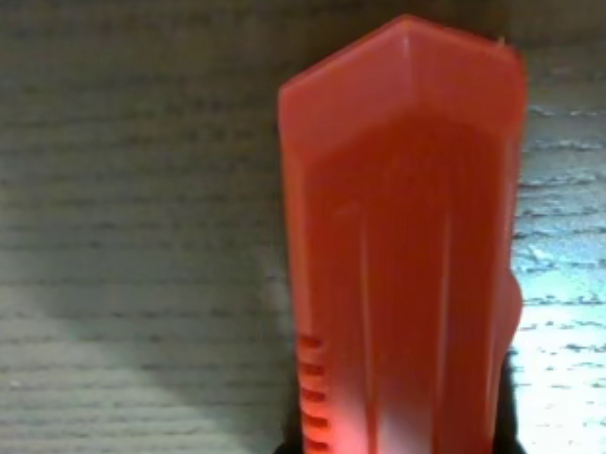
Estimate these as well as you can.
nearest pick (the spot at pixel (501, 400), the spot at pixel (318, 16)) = spot at pixel (318, 16)
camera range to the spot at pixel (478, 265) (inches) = 2.7
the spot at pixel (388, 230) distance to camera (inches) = 2.7
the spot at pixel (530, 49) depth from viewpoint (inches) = 2.4
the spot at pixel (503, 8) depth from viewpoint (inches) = 2.4
